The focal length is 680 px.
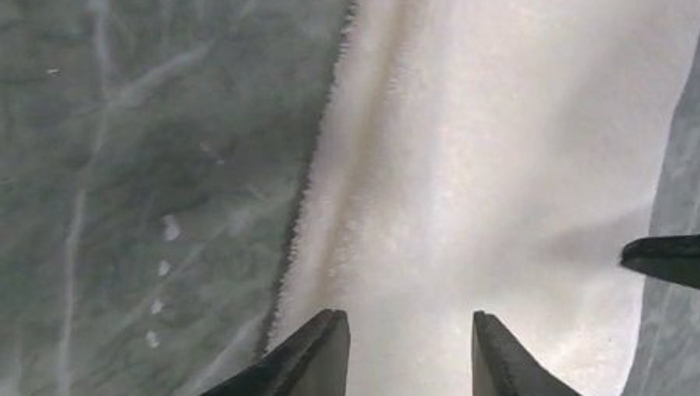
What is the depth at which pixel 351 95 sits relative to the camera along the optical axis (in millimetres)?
205

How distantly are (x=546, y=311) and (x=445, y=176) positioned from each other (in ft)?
0.256

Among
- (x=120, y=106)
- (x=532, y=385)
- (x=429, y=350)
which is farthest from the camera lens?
(x=429, y=350)

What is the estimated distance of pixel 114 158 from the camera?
0.567 feet

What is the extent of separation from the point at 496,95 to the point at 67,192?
130 millimetres

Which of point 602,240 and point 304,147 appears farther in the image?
point 602,240

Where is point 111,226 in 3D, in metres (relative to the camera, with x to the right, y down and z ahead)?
(-0.059, 0.008, 0.175)

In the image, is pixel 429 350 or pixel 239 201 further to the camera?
pixel 429 350

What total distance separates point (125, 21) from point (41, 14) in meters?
0.018

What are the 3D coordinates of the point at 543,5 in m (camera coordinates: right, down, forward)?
(0.066, -0.065, 0.227)

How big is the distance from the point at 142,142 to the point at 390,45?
0.248 feet

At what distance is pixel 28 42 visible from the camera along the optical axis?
159 millimetres

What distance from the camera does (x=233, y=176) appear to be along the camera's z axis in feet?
0.625

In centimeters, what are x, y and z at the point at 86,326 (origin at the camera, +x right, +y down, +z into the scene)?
(-6.6, 3.3, 17.6)

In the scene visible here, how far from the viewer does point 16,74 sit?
15.9cm

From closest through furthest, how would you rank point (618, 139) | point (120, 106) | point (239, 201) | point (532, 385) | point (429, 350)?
point (532, 385), point (120, 106), point (239, 201), point (429, 350), point (618, 139)

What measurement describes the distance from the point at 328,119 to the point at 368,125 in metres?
0.013

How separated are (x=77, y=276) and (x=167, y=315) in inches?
1.02

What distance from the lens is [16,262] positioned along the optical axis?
6.50 inches

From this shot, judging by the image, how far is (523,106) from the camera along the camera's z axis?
0.229 meters

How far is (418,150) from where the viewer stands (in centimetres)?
20.8

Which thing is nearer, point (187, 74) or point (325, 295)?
point (187, 74)

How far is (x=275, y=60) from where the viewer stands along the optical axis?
0.627 feet
